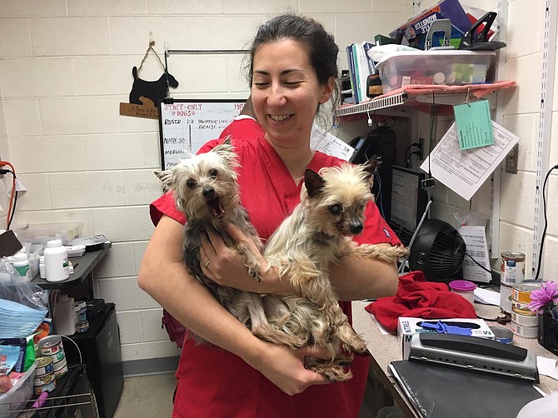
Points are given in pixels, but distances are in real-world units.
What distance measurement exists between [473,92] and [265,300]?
148 cm

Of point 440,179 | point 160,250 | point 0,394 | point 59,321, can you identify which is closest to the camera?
point 160,250

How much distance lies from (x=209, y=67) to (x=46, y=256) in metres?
1.68

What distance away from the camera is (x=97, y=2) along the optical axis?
288 centimetres

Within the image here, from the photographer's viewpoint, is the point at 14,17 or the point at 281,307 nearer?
the point at 281,307

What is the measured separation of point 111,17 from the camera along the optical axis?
292 centimetres

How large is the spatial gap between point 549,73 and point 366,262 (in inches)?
48.5

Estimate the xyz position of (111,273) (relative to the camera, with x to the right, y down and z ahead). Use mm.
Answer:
(-1278, 492, 3191)

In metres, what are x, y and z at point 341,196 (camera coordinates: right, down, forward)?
(0.17, -0.03, 1.11)

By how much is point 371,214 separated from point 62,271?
1.84 m

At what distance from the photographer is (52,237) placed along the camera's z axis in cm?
293

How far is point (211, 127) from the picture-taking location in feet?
10.2

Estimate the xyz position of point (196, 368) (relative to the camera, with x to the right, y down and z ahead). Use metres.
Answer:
(-0.24, 0.46, 1.21)

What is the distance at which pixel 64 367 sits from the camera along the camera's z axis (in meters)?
2.21

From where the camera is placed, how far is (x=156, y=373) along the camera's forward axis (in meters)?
3.36

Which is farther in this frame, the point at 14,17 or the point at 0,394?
the point at 14,17

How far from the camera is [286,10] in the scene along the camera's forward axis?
3023 mm

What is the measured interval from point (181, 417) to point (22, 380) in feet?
3.16

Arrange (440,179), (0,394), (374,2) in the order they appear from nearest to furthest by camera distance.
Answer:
(0,394) < (440,179) < (374,2)

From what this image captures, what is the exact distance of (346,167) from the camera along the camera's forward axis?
1.25 metres

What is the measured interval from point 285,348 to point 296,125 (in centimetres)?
62

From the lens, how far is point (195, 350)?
122cm

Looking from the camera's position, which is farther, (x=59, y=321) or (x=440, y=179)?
(x=59, y=321)
